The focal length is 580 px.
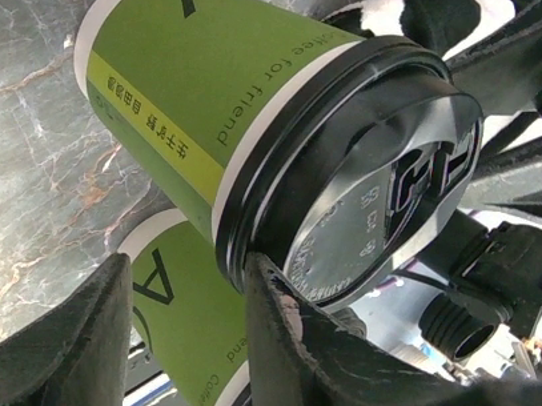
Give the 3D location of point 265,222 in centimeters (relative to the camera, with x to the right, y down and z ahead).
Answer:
(-0.2, 0.5, 14.1)

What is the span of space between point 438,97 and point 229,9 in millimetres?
69

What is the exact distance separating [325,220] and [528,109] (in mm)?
149

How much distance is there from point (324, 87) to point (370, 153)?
0.064 feet

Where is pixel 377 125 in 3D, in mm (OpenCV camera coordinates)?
(24, -18, 136)

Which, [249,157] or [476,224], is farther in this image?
[476,224]

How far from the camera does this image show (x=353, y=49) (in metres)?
0.147

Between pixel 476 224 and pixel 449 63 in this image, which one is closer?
pixel 449 63

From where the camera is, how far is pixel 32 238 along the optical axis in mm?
240

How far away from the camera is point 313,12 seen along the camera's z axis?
0.978ft

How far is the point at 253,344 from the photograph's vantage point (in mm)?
118

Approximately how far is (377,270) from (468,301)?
14.95 inches

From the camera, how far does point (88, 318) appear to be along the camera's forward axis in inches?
3.70

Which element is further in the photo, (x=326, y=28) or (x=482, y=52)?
(x=482, y=52)

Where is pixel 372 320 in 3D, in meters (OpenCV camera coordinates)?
(0.120, 0.143, 0.730)

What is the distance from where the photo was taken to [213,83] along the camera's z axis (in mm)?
156

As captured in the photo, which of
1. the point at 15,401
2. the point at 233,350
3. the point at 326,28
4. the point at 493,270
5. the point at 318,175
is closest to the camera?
the point at 15,401

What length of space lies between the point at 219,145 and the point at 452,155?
0.208 ft

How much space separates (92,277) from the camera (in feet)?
0.383

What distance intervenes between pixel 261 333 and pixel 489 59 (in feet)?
0.496

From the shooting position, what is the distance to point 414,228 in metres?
0.178

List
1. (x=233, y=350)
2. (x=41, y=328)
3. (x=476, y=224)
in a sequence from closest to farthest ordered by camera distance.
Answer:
(x=41, y=328) → (x=233, y=350) → (x=476, y=224)

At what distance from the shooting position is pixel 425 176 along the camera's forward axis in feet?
0.539
